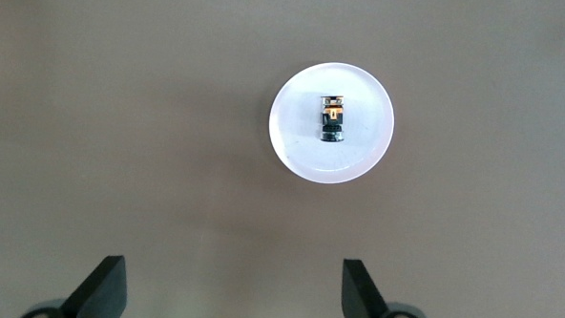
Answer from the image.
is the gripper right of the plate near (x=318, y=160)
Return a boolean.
False
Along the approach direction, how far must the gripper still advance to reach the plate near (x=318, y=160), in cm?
~41.7 cm.
